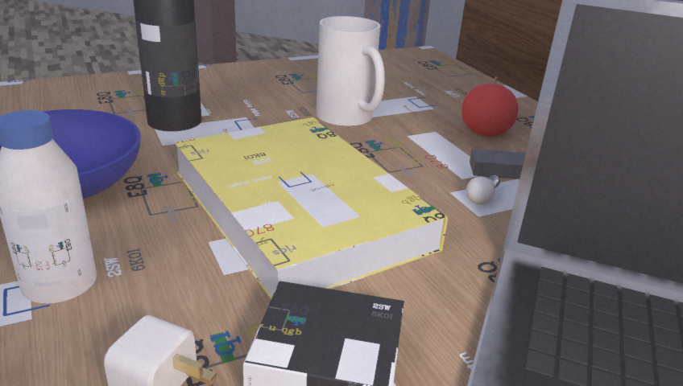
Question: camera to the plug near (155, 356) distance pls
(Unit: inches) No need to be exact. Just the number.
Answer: 13

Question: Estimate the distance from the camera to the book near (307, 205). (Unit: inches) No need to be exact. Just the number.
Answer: 18

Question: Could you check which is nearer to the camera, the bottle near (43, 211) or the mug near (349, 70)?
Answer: bottle

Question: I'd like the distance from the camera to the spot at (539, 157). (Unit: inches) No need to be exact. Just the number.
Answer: 17

